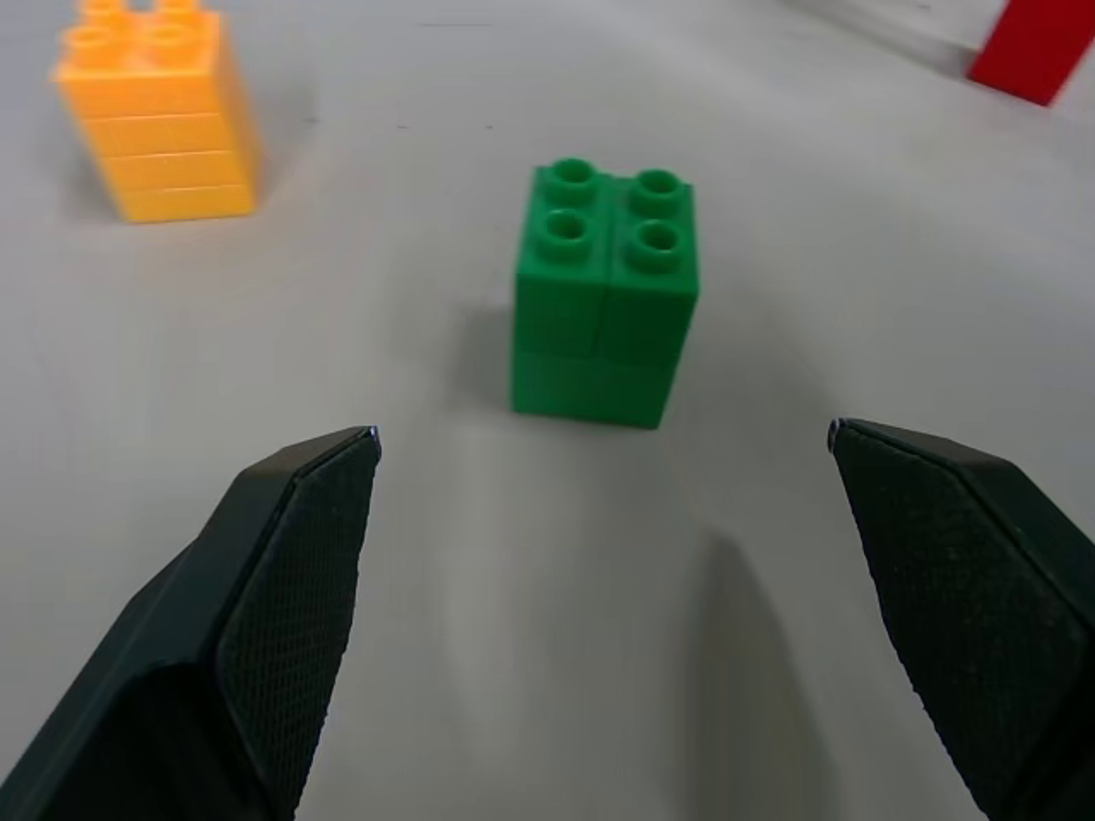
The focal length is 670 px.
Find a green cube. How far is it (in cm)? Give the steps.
Position in the image: (568, 223)
Edge pixels: (557, 355), (569, 160)
Size in pixels = √((569 − 557)² + (355 − 160)²) = 195 px
Real size ≈ 3.8 cm
Distance from the camera = focal length × real size ÷ size in pixels = 670 × 3.8 ÷ 195 = 13.1 cm
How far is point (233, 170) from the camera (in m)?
0.170
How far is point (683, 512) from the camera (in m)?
0.132
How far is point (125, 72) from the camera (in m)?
0.148
